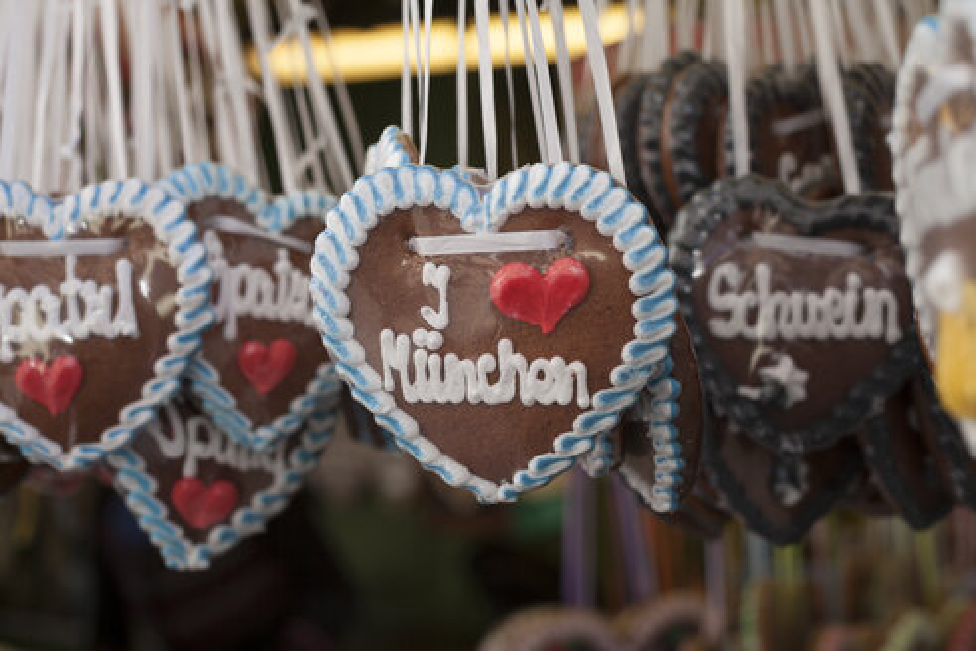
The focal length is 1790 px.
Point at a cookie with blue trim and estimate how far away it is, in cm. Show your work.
Location: (494, 314)
Opposite edges: (312, 282), (665, 350)
Apparent size = √((665 − 312)² + (350 − 282)²) = 359 px
Physical size ≈ 15.0 cm
Distance from the camera = focal length × physical size ÷ apparent size = 1790 × 15.0 ÷ 359 = 74.8 cm
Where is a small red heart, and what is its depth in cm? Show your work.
Location: (540, 292)
Opposite edges: (492, 298), (588, 284)
Apparent size = √((588 − 492)² + (298 − 284)²) = 97 px
Physical size ≈ 3.9 cm
Distance from the camera = focal length × physical size ÷ apparent size = 1790 × 3.9 ÷ 97 = 72.0 cm
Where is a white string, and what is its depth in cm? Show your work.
Location: (488, 243)
Opposite edges: (409, 247), (568, 239)
Apparent size = √((568 − 409)² + (247 − 239)²) = 159 px
Physical size ≈ 6.6 cm
Distance from the camera = focal length × physical size ÷ apparent size = 1790 × 6.6 ÷ 159 = 74.3 cm
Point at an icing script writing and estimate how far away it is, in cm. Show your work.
Location: (473, 372)
Opposite edges: (379, 342), (588, 395)
Apparent size = √((588 − 379)² + (395 − 342)²) = 216 px
Physical size ≈ 9.0 cm
Distance from the camera = focal length × physical size ÷ apparent size = 1790 × 9.0 ÷ 216 = 74.6 cm
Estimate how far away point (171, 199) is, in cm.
84.7
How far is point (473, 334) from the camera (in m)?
0.746
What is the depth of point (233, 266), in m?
0.877
